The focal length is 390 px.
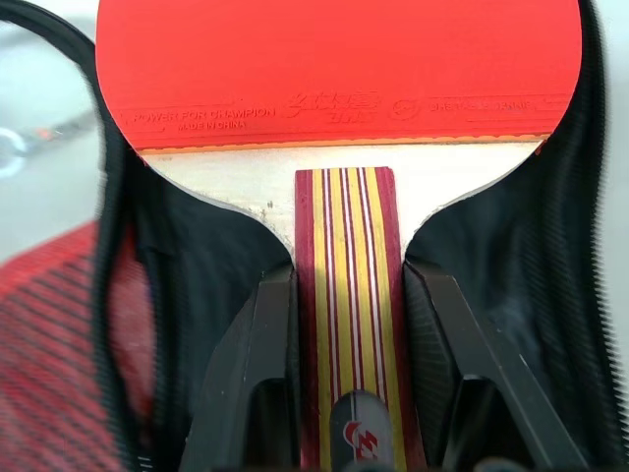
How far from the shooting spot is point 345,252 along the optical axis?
3.43 inches

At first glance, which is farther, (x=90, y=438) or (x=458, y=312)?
(x=90, y=438)

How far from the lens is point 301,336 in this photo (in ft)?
0.261

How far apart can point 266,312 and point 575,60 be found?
107mm

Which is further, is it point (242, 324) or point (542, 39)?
point (542, 39)

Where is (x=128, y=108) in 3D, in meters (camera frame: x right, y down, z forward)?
(-0.050, -0.036, 0.106)

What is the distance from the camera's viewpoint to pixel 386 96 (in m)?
0.104

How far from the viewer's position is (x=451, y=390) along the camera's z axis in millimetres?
60

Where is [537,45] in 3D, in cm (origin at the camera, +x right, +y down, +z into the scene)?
(6.2, -5.3, 10.4)

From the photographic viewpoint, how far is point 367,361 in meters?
0.078

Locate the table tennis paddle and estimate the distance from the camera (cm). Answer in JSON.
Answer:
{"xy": [339, 117], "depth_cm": 10.3}

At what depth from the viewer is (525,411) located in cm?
5.5

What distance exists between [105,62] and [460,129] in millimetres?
101

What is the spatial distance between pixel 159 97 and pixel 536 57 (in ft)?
0.340

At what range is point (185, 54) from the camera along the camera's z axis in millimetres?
107

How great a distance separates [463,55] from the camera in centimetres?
10.5

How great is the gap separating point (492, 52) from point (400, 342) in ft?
0.272
